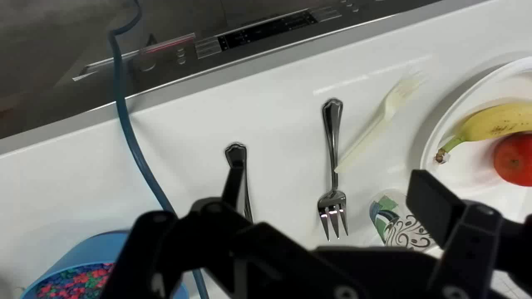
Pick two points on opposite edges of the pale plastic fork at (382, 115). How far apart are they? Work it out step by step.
Real size ≈ 15.2 cm
Endpoints: (336, 172), (418, 72)
Size in pixels = sqrt((418 - 336)^2 + (172 - 72)^2) = 129 px
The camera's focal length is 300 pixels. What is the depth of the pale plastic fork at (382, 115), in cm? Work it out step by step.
Depth = focal length * real size / size in pixels = 300 * 15.2 / 129 = 35.3 cm
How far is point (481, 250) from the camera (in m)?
0.087
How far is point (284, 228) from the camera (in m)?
0.442
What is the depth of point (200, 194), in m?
0.372
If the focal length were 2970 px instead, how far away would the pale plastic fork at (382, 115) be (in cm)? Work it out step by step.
Depth = focal length * real size / size in pixels = 2970 * 15.2 / 129 = 350.0 cm
